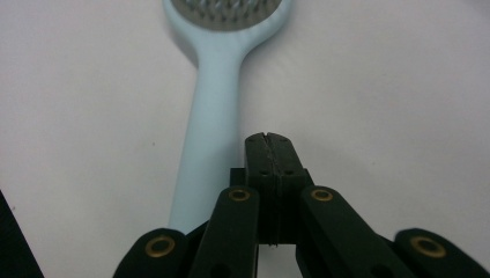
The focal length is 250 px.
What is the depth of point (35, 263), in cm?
12.4
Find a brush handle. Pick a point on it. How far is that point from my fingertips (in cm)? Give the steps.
Where the fingertips would meet: pixel (264, 153), depth: about 11.2 cm
Brush handle: pixel (209, 153), depth: about 10.0 cm
Ahead = object depth - fingertip depth = 10.0 - 11.2 = -1.2 cm
Right of the fingertips: about -2.3 cm
Down from the fingertips: about -0.1 cm
Straight-line distance = sqrt(ahead^2 + right^2 + down^2) = sqrt((-1.2)^2 + (-2.3)^2 + (-0.1)^2) = 2.6 cm
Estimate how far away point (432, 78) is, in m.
0.131
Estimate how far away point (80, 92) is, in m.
0.143
